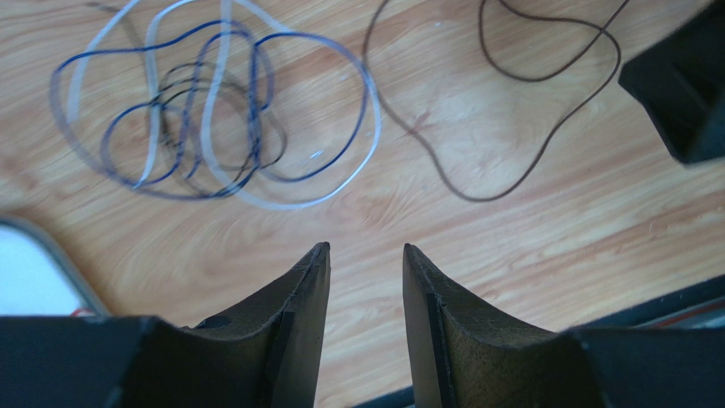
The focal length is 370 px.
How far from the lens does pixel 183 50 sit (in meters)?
0.234

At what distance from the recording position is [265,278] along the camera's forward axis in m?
0.282

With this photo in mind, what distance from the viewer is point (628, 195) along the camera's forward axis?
0.880ft

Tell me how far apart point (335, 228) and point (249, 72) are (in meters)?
0.121

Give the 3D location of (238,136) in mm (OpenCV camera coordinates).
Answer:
(-88, -49, 250)

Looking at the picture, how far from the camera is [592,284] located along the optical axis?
0.289 m

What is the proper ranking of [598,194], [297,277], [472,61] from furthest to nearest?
[598,194] > [472,61] > [297,277]

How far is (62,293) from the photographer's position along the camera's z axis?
0.277m

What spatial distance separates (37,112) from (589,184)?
386 mm

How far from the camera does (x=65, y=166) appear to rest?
0.834 ft

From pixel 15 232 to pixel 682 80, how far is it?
0.404 metres

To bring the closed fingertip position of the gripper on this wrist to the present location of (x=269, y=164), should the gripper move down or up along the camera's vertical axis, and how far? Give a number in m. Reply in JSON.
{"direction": "up", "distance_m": 0.049}

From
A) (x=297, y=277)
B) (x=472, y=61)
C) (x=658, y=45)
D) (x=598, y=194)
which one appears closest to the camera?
(x=297, y=277)

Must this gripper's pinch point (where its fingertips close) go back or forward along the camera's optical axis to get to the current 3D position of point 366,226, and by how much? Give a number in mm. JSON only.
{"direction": "forward", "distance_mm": 122}

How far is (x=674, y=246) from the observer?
0.281 meters

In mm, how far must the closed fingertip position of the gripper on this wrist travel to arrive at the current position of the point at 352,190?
119

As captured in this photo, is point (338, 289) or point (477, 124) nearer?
point (477, 124)

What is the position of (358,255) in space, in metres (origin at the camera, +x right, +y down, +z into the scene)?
(-0.007, 0.036, 0.278)

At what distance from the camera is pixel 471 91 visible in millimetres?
245

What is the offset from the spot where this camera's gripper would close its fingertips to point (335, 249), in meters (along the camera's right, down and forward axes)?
(-0.023, 0.013, 0.127)

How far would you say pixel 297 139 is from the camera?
9.92 inches

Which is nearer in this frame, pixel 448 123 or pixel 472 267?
pixel 448 123

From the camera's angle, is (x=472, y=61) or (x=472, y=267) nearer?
(x=472, y=61)

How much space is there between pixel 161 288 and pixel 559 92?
0.324m

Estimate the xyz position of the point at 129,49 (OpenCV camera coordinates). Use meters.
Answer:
(-0.152, -0.101, 0.232)

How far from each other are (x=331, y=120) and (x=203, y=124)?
0.087m
